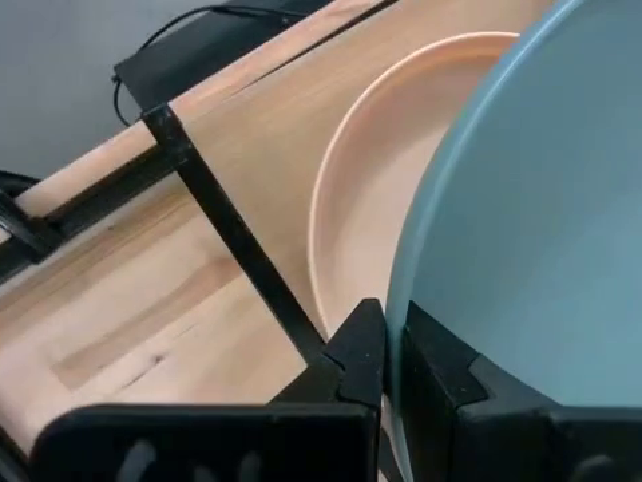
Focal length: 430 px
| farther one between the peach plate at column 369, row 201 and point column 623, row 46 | The peach plate at column 369, row 201. |
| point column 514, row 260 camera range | 11.8cm. |
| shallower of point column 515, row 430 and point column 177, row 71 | Point column 515, row 430. |
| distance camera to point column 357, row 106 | 18.3cm. |
